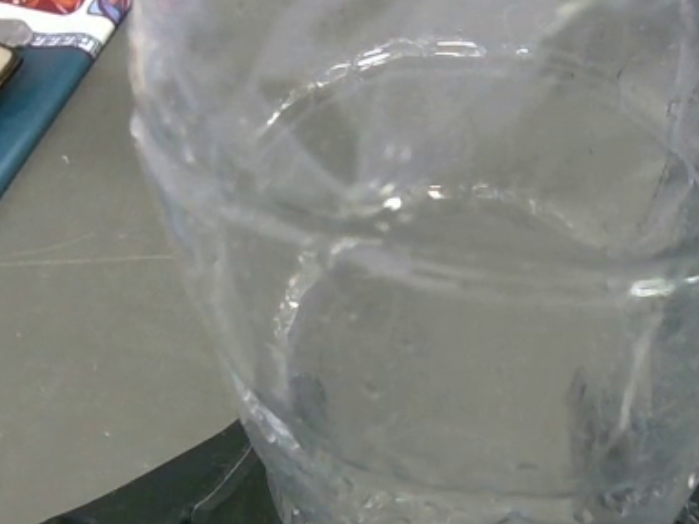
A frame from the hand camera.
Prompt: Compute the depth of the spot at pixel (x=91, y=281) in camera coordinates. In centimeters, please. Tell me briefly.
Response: The range from the camera to the spot at pixel (x=91, y=281) is 43 centimeters.

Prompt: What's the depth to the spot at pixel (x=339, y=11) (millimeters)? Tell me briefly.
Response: The spot at pixel (x=339, y=11) appears at a camera distance of 297 millimeters.

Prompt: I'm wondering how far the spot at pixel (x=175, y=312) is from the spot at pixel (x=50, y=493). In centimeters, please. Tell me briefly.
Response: The distance from the spot at pixel (x=50, y=493) to the spot at pixel (x=175, y=312) is 11 centimeters.

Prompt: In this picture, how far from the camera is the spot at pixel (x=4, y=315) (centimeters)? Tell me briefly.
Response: The z-distance from the camera to the spot at pixel (x=4, y=315) is 42 centimeters.

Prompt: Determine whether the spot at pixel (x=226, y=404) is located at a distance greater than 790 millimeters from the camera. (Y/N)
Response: N.

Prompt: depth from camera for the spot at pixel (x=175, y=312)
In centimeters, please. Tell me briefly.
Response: In this image, the depth of the spot at pixel (x=175, y=312) is roughly 41 centimeters.

